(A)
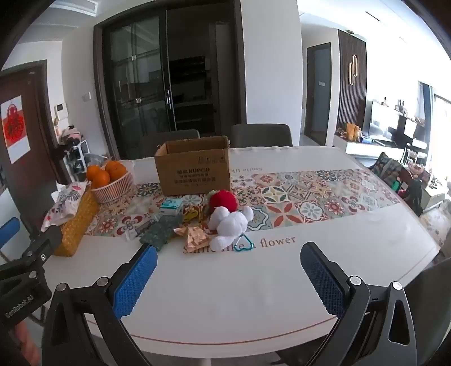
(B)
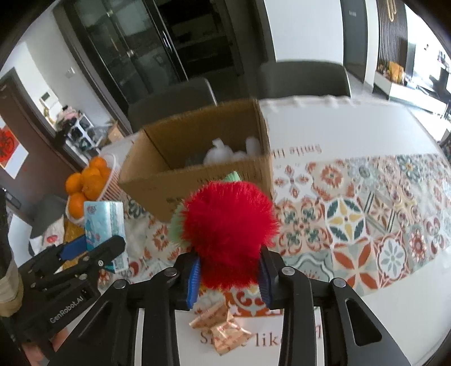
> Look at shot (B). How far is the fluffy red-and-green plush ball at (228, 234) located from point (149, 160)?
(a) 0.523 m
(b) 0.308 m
(b)
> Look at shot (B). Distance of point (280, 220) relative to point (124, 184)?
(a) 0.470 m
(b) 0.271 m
(b)
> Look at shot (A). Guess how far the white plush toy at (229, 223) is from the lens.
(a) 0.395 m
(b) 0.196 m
(a)
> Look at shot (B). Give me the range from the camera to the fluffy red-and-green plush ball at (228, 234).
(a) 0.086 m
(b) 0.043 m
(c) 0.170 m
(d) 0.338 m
(a)
